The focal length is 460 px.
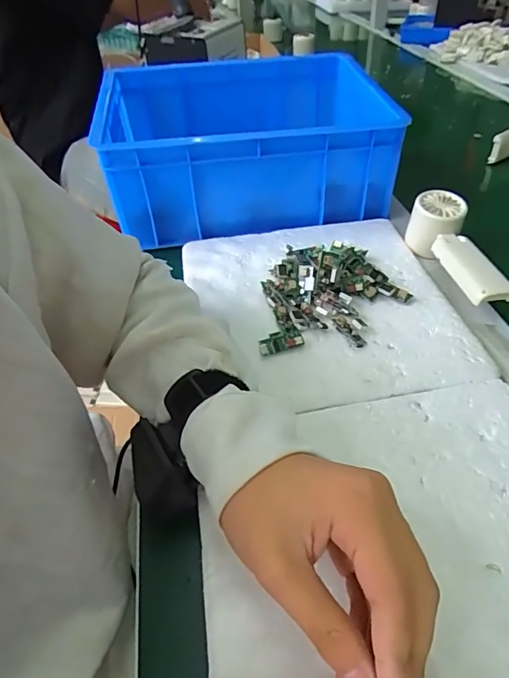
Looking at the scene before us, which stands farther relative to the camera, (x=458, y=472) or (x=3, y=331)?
(x=458, y=472)

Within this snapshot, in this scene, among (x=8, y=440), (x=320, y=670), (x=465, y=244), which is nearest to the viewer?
(x=320, y=670)

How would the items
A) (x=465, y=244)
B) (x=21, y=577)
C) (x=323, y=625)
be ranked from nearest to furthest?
(x=323, y=625), (x=21, y=577), (x=465, y=244)

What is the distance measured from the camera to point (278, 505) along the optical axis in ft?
0.706

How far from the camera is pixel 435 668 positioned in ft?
0.733

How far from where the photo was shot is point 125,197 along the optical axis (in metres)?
0.509

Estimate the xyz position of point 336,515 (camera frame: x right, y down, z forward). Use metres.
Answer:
(0.036, 0.078, 0.201)

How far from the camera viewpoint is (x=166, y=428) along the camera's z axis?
1.009 ft

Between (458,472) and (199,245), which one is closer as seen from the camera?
(458,472)

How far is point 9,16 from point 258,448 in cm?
111.4

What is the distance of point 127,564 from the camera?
33.0 cm

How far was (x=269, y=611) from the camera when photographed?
10.04 inches

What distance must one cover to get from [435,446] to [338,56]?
580mm

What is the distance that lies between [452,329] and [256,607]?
277 mm

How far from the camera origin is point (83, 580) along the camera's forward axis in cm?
30.6

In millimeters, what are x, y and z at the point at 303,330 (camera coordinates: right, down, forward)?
(44, -8, 412)

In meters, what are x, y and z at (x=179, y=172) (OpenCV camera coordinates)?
(-0.077, -0.174, 0.492)

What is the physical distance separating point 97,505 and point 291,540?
0.153m

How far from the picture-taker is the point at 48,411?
262mm

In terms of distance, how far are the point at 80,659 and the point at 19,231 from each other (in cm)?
26.9

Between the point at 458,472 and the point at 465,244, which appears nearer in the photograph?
the point at 458,472

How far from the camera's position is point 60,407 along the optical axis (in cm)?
26.6

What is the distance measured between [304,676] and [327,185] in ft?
1.523
